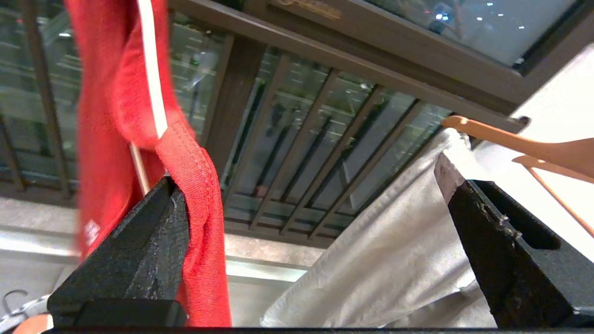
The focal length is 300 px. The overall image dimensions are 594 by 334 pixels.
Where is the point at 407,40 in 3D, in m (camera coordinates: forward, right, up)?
(0.711, 0.264, 0.311)

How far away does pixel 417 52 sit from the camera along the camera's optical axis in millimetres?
736

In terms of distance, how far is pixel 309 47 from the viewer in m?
0.671

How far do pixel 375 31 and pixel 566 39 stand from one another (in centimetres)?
48.3

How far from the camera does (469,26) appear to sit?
730mm

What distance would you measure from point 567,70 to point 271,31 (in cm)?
79.2

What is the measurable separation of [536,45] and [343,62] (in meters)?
0.526

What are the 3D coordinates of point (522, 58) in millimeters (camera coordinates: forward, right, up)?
(793, 608, 300)

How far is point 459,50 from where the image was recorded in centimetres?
73.9

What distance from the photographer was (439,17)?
710mm

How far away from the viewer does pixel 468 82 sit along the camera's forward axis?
2.641ft

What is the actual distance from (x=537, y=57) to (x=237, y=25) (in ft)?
2.524

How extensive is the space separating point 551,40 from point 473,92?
206mm

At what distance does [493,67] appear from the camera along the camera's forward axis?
0.775m

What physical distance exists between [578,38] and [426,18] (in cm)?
38.3

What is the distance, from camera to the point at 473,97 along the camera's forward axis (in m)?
0.837

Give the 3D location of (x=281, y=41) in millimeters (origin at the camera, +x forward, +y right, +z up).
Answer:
(659, -33, 285)

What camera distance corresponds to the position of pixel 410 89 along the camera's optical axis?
30.13 inches
